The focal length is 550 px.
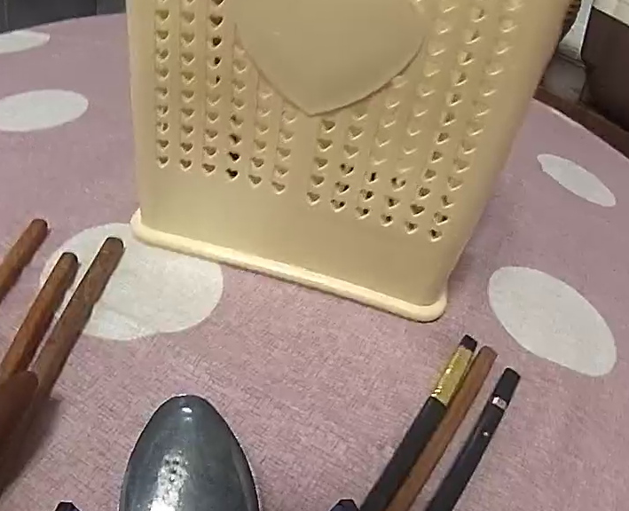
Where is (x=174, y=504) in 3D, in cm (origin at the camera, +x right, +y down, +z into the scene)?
(-3.0, 5.4, 10.7)

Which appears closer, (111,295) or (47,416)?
(47,416)

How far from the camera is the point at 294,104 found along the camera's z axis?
17.3 centimetres

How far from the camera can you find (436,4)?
144mm

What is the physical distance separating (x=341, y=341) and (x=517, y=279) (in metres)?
0.110

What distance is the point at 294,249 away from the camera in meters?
0.208

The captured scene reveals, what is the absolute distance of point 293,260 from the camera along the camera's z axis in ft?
0.693

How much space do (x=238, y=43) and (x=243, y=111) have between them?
0.079 feet

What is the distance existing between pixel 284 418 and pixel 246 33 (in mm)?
119

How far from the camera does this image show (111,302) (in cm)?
18.5

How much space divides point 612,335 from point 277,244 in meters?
0.169

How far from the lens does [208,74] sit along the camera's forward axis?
173 millimetres

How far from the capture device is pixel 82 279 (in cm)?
18.6

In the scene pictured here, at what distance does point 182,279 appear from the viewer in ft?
0.666

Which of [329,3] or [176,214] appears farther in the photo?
[176,214]

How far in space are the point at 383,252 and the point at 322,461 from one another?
8.2 centimetres

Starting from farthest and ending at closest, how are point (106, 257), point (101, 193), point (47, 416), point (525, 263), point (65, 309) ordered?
point (525, 263), point (101, 193), point (106, 257), point (65, 309), point (47, 416)

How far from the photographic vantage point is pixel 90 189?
242mm

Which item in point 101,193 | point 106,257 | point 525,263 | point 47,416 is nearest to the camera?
point 47,416

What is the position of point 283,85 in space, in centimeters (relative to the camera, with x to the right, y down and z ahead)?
(-0.8, -5.4, 16.9)

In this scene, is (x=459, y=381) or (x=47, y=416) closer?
(x=47, y=416)

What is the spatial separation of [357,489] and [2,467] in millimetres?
102

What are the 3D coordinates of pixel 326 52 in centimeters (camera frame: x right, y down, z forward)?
(0.6, -6.2, 15.9)
